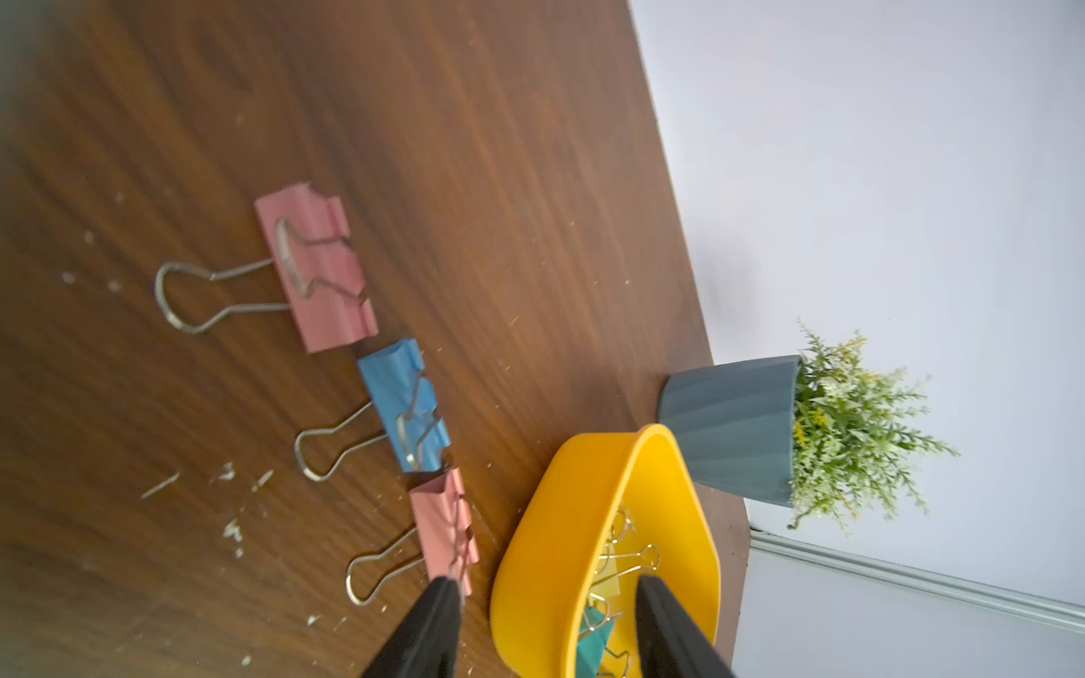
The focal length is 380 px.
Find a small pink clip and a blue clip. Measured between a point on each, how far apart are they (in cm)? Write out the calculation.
Small pink clip: at (303, 220), depth ≈ 13.0 cm
Blue clip: at (401, 391), depth ≈ 15.9 cm
Difference in the image plane ≈ 6.2 cm
Depth difference = 15.9 − 13.0 = 2.9 cm
Straight-line distance = √(difference in the image plane² + depth difference²) = √(6.2² + 2.9²) = 6.8 cm
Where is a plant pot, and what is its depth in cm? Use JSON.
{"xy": [725, 405], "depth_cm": 34.8}
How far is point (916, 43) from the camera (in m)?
0.313
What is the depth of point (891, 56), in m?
0.324
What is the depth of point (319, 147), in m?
0.152
